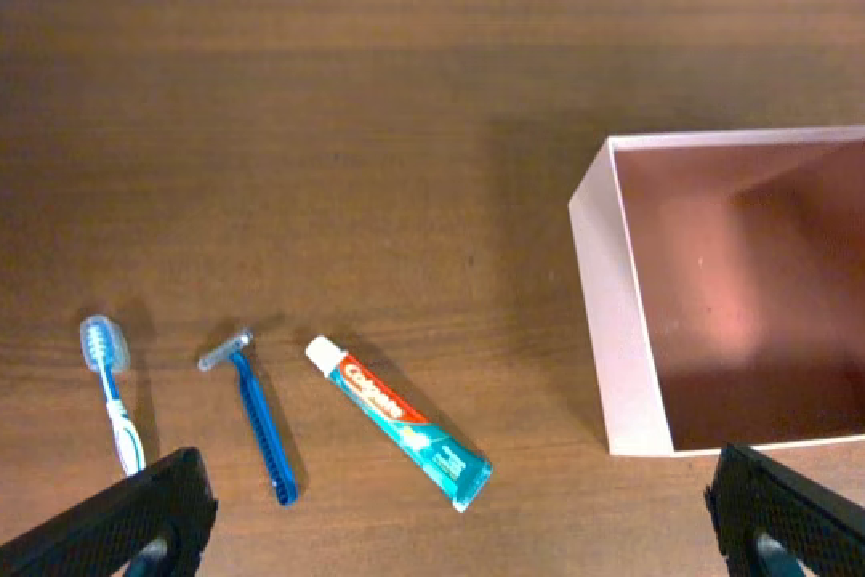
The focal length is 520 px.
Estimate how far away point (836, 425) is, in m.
0.37
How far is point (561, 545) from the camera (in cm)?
33.4
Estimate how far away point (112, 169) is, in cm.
38.9
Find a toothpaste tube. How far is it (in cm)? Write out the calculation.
Location: (458, 472)
Endpoints: (333, 343), (478, 492)
Apparent size = √((478 - 333)² + (492 - 343)²) = 208 px
True size ≈ 13.5 cm
Distance from the camera = focal length · true size / apparent size = 520 · 13.5 / 208 = 33.8 cm
